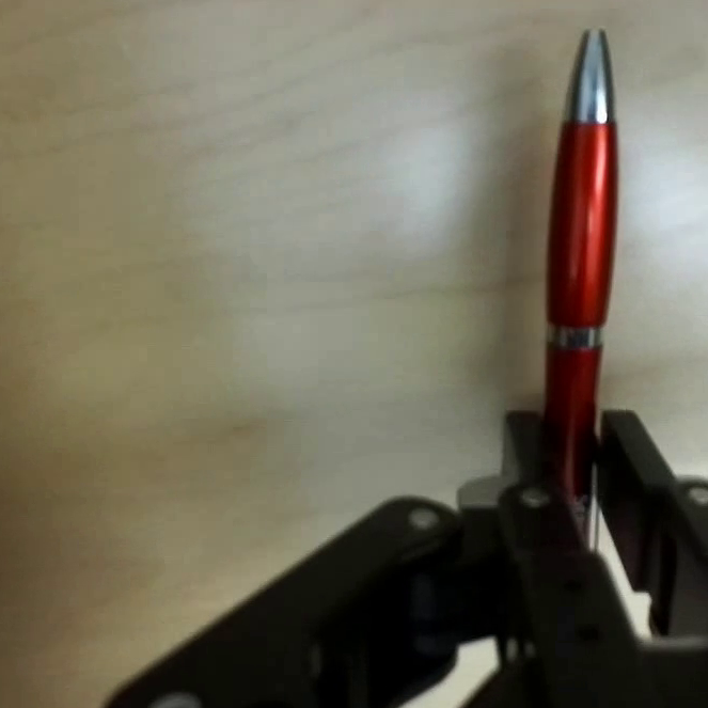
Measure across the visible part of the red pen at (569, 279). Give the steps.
Physical size ≈ 1.2 cm
Edge pixels: (547, 278), (610, 283)
Size in pixels = √((610 − 547)² + (283 − 278)²) = 63 px
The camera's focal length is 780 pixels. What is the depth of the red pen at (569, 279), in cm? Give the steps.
Depth = focal length × physical size / size in pixels = 780 × 1.2 / 63 = 14.9 cm
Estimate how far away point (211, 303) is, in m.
0.179
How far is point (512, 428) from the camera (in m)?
0.161
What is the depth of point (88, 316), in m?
0.182
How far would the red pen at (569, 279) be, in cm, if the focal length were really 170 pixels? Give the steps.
Depth = focal length × physical size / size in pixels = 170 × 1.2 / 63 = 3.2 cm
